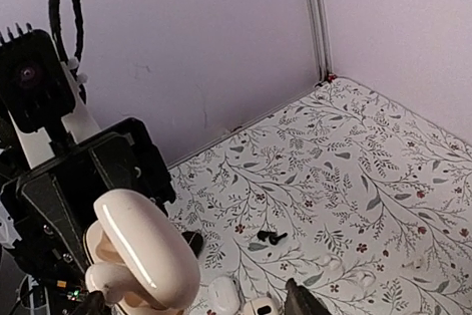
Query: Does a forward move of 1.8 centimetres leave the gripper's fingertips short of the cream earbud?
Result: no
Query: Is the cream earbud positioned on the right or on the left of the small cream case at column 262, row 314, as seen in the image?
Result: left
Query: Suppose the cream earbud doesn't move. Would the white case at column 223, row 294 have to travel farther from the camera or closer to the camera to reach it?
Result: closer
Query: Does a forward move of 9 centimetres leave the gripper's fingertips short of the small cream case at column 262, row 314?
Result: yes
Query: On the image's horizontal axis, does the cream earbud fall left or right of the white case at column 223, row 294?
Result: left
